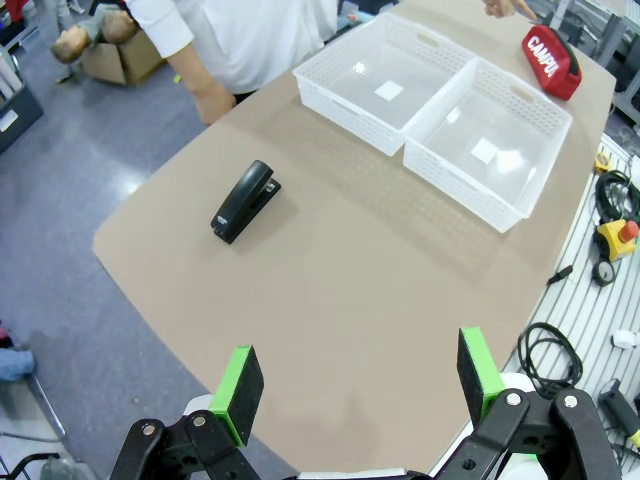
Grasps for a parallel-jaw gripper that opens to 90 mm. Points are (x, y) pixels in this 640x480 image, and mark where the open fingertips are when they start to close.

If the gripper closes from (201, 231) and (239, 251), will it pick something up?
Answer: No

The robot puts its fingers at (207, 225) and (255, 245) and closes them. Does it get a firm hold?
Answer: No

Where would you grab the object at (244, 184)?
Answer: [[226, 190], [263, 210]]

